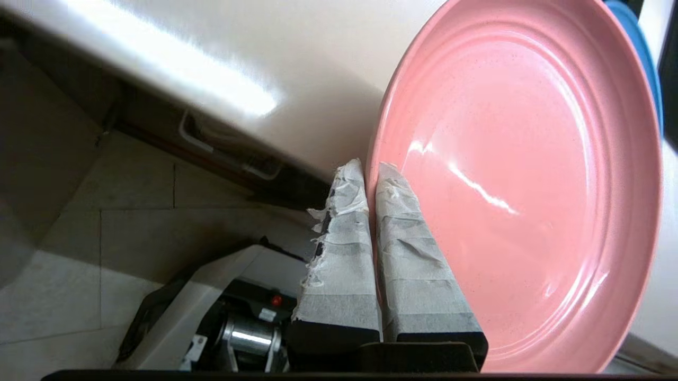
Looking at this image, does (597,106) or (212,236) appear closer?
(597,106)

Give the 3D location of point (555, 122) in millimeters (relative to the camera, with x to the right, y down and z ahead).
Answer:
(115, -40, 183)

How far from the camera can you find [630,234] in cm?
18.9

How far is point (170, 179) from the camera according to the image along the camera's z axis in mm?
993

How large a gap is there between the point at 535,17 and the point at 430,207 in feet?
0.337

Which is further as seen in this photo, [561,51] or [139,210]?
[139,210]

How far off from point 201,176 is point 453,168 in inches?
38.97

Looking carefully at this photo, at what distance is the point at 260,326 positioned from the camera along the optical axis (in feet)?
3.022

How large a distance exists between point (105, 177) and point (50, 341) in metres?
0.443

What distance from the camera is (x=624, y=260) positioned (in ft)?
0.615

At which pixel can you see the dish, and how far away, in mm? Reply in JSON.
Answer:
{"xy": [524, 180], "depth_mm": 181}

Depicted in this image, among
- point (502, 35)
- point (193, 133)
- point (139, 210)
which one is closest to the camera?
point (502, 35)

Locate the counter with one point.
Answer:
(265, 48)

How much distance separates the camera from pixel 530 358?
0.550 ft

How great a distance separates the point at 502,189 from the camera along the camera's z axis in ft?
0.581

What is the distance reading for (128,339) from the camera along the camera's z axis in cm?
81.4

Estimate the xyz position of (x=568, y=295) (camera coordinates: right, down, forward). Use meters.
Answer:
(0.124, 0.053, 0.186)

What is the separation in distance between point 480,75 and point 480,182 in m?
0.052

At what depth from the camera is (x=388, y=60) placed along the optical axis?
0.252 metres
